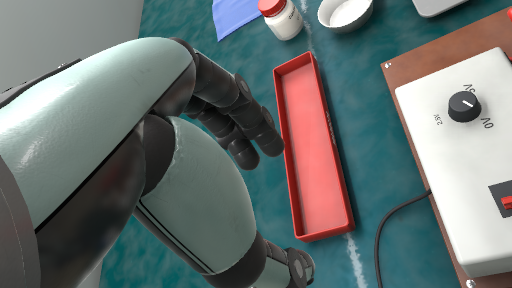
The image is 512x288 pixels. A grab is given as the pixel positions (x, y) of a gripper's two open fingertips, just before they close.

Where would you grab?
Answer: [[437, 115], [491, 103]]

